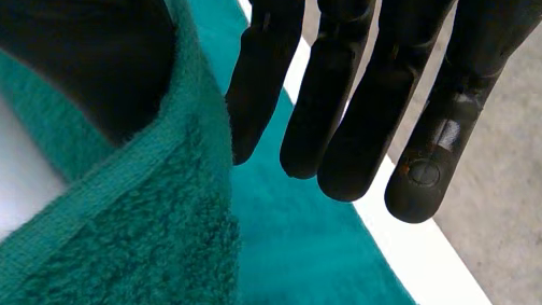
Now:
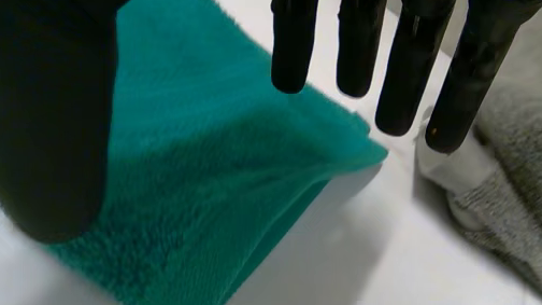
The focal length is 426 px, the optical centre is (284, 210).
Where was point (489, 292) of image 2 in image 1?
out of view
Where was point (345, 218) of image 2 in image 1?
out of view
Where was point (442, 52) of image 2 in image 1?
[459, 259]
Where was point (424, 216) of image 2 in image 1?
out of view
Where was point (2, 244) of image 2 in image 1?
out of view
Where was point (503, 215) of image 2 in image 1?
out of view
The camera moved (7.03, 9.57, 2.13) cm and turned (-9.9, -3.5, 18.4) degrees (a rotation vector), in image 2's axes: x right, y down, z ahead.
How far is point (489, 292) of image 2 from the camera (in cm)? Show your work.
Same point in image 1: out of view, so can't triangulate
Depth ≈ 22.4 cm
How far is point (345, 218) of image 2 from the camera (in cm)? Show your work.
Same point in image 1: out of view, so can't triangulate
Depth ≈ 20.6 cm
